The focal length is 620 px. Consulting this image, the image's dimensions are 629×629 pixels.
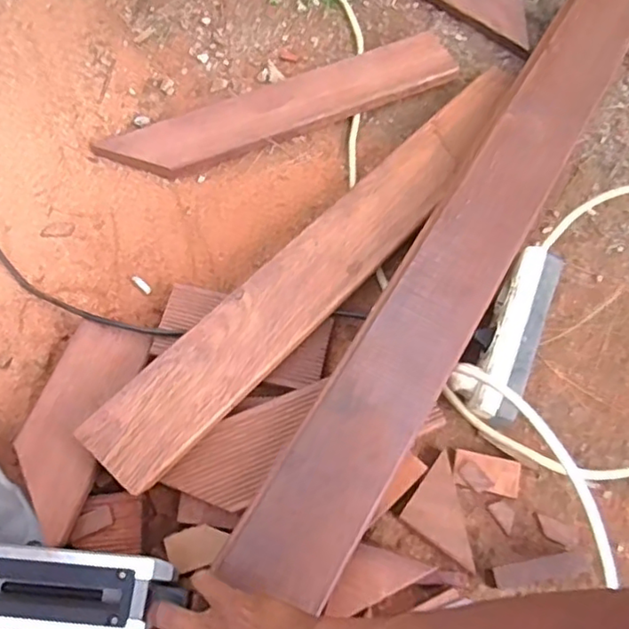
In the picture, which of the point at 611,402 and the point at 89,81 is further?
the point at 89,81

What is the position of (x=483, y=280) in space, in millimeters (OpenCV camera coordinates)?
(169, -34, 633)

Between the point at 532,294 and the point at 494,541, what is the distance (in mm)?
245

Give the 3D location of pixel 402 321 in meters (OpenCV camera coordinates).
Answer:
(0.085, 0.007, 0.614)

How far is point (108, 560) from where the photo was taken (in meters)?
0.532

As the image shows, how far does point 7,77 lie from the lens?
2.735 feet

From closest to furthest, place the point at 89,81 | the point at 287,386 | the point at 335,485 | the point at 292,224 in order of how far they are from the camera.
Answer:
the point at 335,485 < the point at 287,386 < the point at 292,224 < the point at 89,81

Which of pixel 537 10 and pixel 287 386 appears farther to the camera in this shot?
pixel 537 10

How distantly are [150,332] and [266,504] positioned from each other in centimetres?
24.0

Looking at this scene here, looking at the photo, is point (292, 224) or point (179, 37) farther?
point (179, 37)

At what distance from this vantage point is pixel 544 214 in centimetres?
75.7

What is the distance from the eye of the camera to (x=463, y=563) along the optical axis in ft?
1.906

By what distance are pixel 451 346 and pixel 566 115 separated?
324mm

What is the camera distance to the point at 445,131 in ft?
2.514

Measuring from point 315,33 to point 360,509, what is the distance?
2.199 ft

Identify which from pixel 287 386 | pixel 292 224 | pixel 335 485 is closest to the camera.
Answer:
pixel 335 485

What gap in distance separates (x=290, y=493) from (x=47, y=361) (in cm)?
33.1

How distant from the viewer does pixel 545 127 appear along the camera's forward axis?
718mm

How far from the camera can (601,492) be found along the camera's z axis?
0.635 m

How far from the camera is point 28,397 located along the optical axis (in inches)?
26.21

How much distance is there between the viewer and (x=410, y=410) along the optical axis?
0.566 m

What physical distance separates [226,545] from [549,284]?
0.403 m

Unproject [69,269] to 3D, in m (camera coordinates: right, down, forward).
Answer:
(-0.291, -0.053, 0.726)
